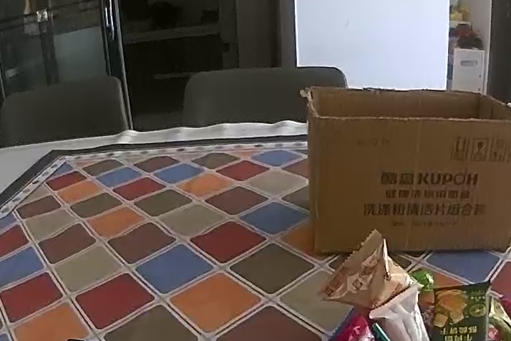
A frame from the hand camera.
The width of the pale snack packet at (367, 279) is five centimetres.
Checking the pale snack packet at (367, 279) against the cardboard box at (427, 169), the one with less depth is the pale snack packet.
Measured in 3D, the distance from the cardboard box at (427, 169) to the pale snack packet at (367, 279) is fifteen centimetres.
